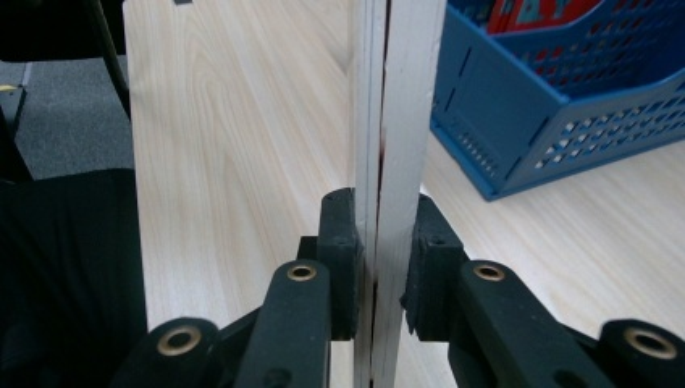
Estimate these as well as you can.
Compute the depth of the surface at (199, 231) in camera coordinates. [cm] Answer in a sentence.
The surface at (199, 231) appears at a camera distance of 23.8 centimeters.
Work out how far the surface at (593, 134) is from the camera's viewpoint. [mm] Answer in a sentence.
The camera sees the surface at (593, 134) at a depth of 258 millimeters.
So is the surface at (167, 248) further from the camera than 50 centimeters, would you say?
nope
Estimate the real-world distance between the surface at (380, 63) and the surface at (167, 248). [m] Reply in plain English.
Straight-line distance, the surface at (380, 63) to the surface at (167, 248): 0.215 meters.
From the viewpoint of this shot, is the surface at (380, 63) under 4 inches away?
yep
